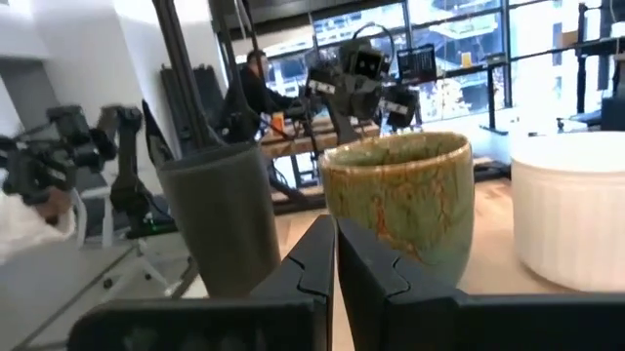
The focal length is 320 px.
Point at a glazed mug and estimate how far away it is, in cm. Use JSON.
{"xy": [397, 176], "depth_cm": 17.3}
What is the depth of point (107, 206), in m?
1.920
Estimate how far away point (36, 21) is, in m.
3.668
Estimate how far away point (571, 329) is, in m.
0.037
